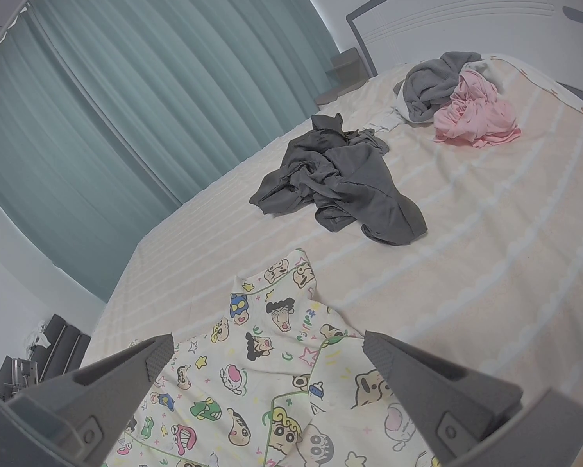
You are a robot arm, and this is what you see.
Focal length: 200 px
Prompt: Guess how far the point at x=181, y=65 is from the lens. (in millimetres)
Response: 964

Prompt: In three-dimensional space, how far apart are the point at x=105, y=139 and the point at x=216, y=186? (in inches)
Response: 39.9

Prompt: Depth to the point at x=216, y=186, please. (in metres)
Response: 1.052

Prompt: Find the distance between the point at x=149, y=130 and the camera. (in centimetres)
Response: 110.4

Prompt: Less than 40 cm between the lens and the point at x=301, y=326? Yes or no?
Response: yes

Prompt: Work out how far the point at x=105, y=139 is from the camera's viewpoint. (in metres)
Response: 1.009

